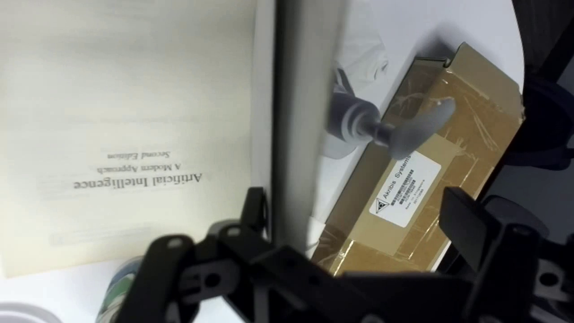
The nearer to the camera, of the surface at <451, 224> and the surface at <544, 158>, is the surface at <451, 224>.
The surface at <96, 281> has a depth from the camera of 28 cm.
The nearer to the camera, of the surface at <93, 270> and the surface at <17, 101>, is the surface at <17, 101>.
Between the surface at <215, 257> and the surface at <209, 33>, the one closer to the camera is the surface at <215, 257>.
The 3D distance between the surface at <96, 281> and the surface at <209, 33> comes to 23 cm.
